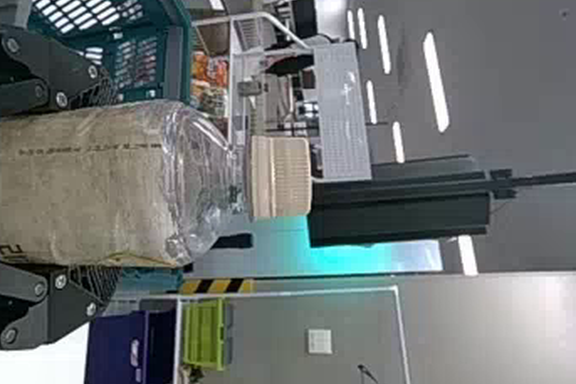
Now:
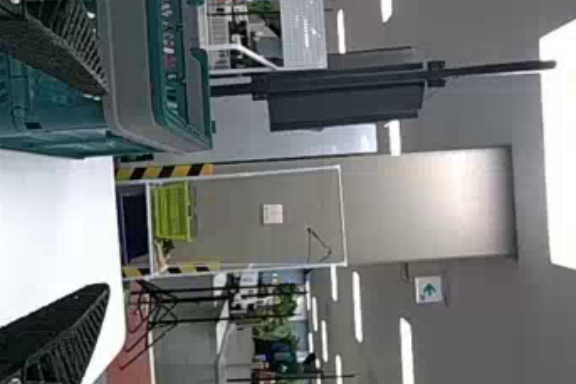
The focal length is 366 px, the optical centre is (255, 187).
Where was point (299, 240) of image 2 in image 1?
[351, 378]
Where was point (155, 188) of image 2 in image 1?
[188, 305]
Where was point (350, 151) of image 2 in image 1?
[409, 270]
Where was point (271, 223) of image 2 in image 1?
[317, 353]
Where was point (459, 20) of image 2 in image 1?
[524, 128]
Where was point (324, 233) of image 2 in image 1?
[381, 374]
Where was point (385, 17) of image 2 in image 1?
[442, 128]
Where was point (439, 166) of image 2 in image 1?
[526, 291]
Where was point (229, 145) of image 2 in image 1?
[269, 258]
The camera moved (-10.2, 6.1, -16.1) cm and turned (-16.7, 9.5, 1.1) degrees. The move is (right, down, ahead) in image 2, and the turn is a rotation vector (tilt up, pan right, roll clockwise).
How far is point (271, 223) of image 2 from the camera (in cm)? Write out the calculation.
In image 1: (317, 353)
Lens distortion: small
With the camera's turn undone = (317, 353) rotated by (16.7, -9.5, -1.1) degrees = (255, 234)
Shift in x = 255 - 271 = -16 px
Pixels from centre = 255 - 255 = 0 px
Depth = (focal length · move right - pixels from centre · move ahead) / shift = (366 · (-10.2) - 0 · (-16.1)) / (-16) = (-3733.2 - 0) / (-16) = -3733.2 / (-16) = 233.3 cm
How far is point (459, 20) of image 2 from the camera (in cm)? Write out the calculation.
In image 1: (524, 128)
Lens distortion: small
With the camera's turn undone = (524, 128) rotated by (16.7, -9.5, -1.1) degrees = (457, 18)
Shift in x = 457 - 459 = -2 px, too small to triangulate
Depth by eye ≈ 288.6 cm
